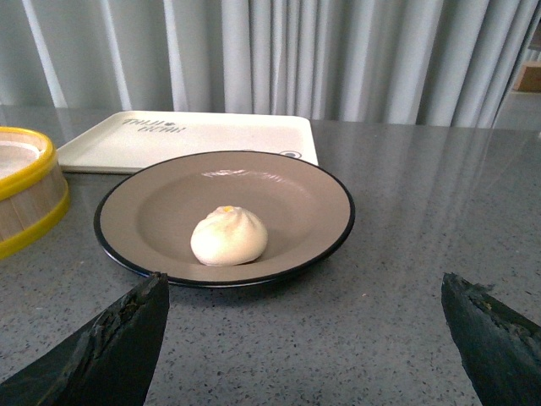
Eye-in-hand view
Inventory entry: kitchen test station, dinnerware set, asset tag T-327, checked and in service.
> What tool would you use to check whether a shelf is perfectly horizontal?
A spirit level
> quick q: the spot at column 418, row 115 under 43 cm from the cam? True or false?
False
> quick q: the spot at column 306, row 167 under 50 cm from the cam? True or false?
True
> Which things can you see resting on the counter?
A bun on a plate, a cream board, and a round yellow-rimmed container
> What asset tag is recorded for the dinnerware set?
The dinnerware set has asset tag T-327.
> Estimate depth: the point @ column 297, row 203. (Unit: cm)
Around 34.7 cm
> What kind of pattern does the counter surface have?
The grey counter is covered in fine, lighter and darker speckles.
> Tell me if the white bun @ column 229, row 235 is beyond 20 cm from the camera. True or false?
True
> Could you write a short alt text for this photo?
A single pale bun sits on a dark-rimmed plate on a grey speckled counter, with two dark gripper fingers in the foreground.
